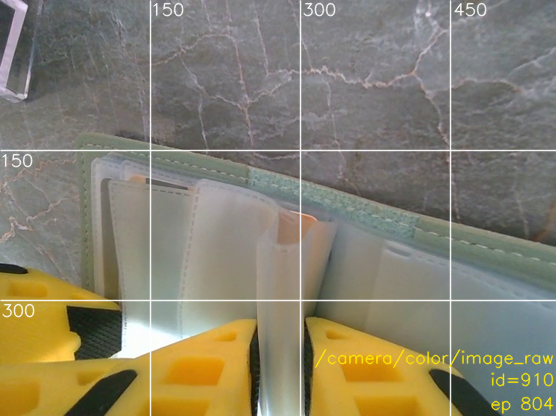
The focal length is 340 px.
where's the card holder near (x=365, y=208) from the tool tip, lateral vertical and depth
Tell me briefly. I'd say 1.9 centimeters to the right, 3.7 centimeters up and 0.2 centimeters forward.
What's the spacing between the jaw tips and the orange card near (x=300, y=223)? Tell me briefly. Roughly 3.3 centimeters.
